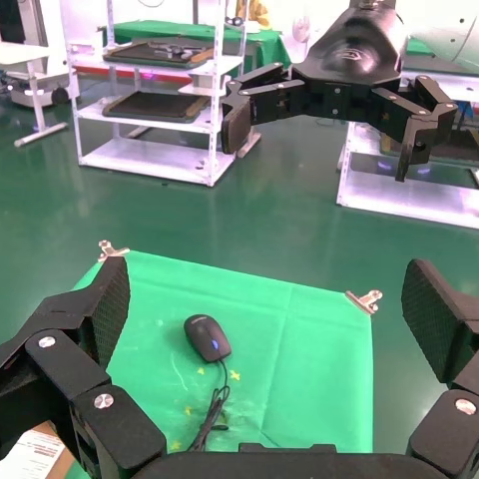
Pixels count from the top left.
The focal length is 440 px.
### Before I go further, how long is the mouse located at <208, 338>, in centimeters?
8.9 centimeters end to end.

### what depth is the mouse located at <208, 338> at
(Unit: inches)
The depth is 28.6 inches.

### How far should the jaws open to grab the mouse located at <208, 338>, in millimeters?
57 millimeters or so.

